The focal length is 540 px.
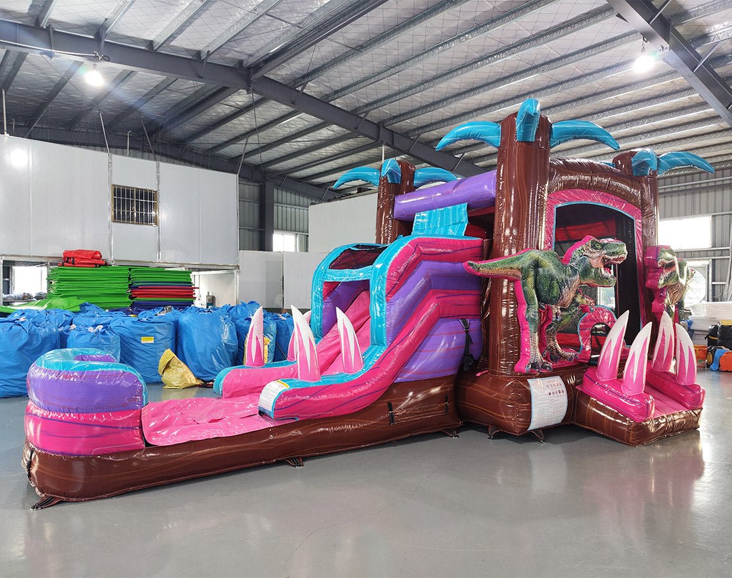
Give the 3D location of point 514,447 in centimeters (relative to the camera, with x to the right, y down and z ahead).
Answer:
(100, 107, 367)

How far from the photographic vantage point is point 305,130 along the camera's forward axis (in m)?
11.8

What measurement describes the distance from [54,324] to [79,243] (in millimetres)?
3431

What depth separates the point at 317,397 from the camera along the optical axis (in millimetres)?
3330

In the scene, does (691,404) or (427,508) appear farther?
(691,404)

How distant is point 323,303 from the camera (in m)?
4.55

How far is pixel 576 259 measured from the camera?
390 centimetres

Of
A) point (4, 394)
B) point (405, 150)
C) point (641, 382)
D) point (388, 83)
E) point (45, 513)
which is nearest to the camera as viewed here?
point (45, 513)

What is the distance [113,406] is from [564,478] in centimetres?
245

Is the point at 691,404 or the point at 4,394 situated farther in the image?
the point at 4,394

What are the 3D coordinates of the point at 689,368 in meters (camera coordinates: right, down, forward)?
(2.44, 0.60, 4.10)

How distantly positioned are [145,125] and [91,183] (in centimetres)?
439

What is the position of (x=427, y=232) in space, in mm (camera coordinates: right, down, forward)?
(555, -514, 4930)

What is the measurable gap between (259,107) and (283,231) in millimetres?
7900

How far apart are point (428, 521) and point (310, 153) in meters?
12.2

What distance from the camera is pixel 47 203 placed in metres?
8.24

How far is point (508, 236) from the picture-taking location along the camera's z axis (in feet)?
13.1

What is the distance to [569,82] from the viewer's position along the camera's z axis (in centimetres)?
812

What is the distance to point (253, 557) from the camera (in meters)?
2.14

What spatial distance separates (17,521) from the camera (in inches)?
96.1

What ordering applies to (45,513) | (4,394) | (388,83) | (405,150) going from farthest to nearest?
(405,150), (388,83), (4,394), (45,513)

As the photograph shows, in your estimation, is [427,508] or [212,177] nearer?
[427,508]

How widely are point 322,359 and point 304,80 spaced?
6.04m
